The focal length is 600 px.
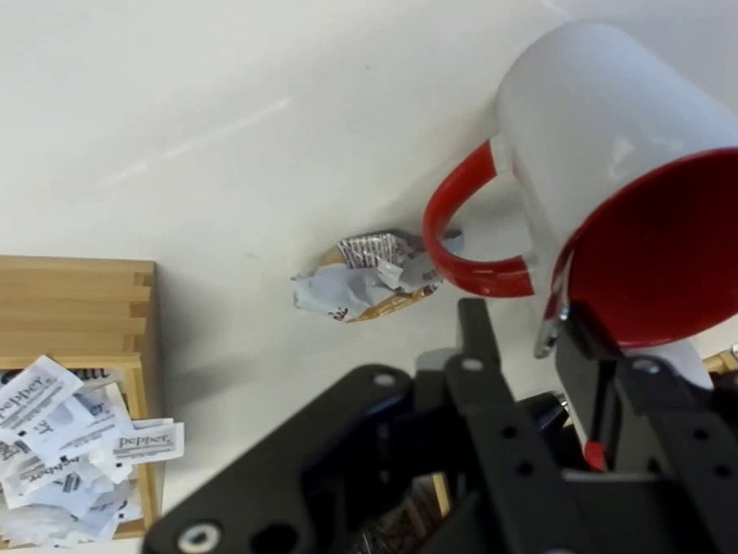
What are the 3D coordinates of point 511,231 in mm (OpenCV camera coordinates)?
(79, -25, 331)

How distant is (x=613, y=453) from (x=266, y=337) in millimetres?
263

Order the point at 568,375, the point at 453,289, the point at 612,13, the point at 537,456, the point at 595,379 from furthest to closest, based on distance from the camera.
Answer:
the point at 453,289 → the point at 612,13 → the point at 568,375 → the point at 595,379 → the point at 537,456

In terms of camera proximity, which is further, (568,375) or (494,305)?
(494,305)

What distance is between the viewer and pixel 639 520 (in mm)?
85

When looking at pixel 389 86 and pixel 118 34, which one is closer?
pixel 118 34

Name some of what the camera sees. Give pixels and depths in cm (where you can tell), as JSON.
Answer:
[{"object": "silver spoon", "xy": [548, 335]}, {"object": "crumpled wrapper", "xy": [365, 288], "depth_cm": 30.1}, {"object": "mug", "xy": [595, 94], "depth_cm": 20.6}]

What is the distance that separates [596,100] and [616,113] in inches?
0.54

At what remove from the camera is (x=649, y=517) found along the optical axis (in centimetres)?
8.5

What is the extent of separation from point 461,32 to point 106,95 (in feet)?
0.473

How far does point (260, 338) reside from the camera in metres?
0.360

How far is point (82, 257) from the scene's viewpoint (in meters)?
0.300

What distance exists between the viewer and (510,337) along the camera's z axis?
400 millimetres

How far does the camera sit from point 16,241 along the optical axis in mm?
289

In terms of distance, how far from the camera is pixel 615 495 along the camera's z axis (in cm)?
9.0

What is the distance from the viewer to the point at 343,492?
103mm

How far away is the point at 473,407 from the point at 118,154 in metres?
0.215

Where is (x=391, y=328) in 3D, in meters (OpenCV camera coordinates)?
(0.014, 0.032, 0.373)
